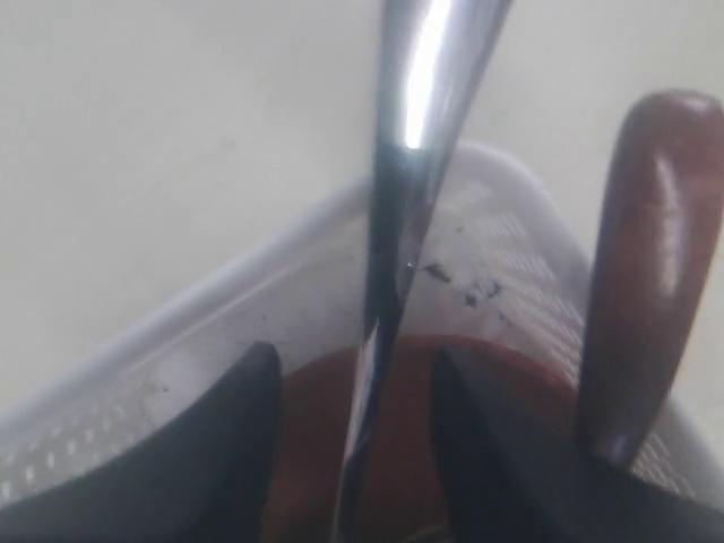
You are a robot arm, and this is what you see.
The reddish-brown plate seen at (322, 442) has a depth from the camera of 0.151 m.
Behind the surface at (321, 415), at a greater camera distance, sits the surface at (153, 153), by 0.047 m.
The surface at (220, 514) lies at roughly 0.070 m from the camera.
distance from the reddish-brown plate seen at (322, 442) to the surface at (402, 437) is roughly 0.022 m
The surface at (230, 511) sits 0.076 m from the camera.
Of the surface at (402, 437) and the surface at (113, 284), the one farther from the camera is the surface at (113, 284).
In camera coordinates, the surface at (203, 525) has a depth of 0.061 m.
